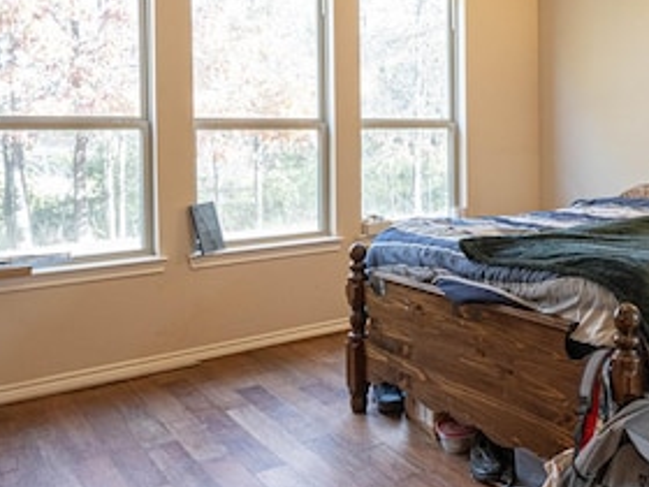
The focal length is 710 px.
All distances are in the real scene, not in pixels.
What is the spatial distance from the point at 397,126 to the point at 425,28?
2.39 feet

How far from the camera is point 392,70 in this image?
182 inches

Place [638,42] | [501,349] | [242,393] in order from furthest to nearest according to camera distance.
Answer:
[638,42]
[242,393]
[501,349]

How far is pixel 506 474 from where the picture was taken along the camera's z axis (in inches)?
98.9

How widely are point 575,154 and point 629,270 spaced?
10.1 ft

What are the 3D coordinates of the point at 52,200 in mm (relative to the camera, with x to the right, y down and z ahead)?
(-1285, -238, 3853)

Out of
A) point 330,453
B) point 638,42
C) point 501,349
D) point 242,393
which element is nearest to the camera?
point 501,349

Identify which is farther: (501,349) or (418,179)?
(418,179)

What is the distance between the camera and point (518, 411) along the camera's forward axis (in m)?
2.37

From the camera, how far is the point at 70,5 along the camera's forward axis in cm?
373

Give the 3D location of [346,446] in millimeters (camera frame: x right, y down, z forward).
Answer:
(112, 775, 2922)

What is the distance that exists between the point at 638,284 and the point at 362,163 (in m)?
2.73

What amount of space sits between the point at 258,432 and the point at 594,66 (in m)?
3.27

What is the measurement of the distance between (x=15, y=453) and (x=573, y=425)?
216cm

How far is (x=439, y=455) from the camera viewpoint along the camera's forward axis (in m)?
2.76

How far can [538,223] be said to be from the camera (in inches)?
128

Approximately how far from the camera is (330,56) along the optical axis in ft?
14.1

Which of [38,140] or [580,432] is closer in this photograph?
[580,432]

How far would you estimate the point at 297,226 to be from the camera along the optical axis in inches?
176

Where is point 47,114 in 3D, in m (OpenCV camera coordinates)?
(-1.30, -0.65, 3.76)

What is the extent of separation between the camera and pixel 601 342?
2.03 metres

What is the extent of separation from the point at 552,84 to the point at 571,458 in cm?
361

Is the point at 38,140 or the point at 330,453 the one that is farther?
the point at 38,140
